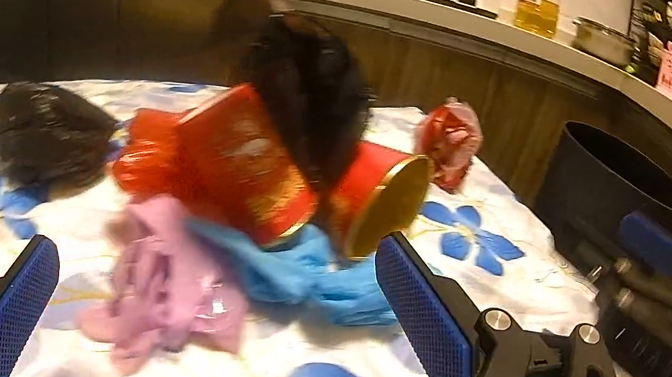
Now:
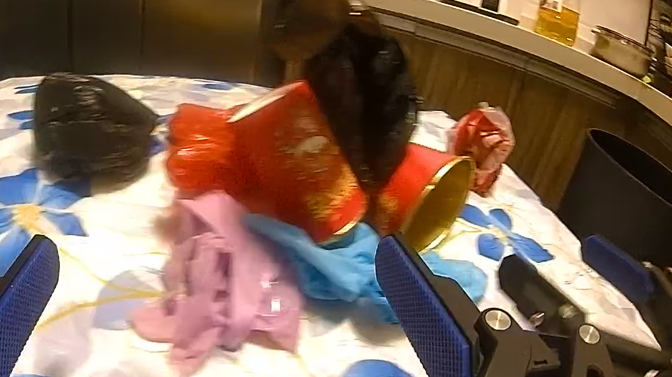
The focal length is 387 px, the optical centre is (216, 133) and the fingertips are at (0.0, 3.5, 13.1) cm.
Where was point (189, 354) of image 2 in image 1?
[129, 354]
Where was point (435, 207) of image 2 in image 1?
[389, 206]
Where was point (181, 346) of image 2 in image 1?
[122, 346]
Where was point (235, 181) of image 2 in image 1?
[183, 185]
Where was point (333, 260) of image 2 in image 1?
[273, 263]
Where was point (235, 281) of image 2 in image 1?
[174, 283]
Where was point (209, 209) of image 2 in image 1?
[154, 213]
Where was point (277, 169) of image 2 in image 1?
[220, 173]
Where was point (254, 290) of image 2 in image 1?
[193, 292]
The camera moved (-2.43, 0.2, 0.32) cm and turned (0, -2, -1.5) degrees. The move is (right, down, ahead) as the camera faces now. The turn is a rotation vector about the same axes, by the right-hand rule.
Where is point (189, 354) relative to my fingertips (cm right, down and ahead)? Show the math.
In image 1: (129, 354)
Lens distortion: too large to triangulate
Depth by eye ≈ 14.7 cm
Right of the camera ≈ -1.2 cm
Down from the camera ≈ 9.5 cm
From the fingertips = (right, down, depth) - fingertips = (-1.2, 9.5, 14.7) - (0.0, 3.5, 13.1) = (-1.2, 6.0, 1.6) cm
Is that point where the fingertips would close? no
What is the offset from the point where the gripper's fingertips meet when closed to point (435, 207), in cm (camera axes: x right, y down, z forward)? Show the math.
In image 1: (389, 206)
Lens distortion: too large to triangulate
Depth by eye ≈ 23.7 cm
Right of the camera ≈ 15.4 cm
Down from the camera ≈ 5.2 cm
From the fingertips = (right, down, depth) - fingertips = (15.4, 5.2, 23.7) - (0.0, 3.5, 13.1) = (15.4, 1.7, 10.6) cm
Is that point where the fingertips would close? no
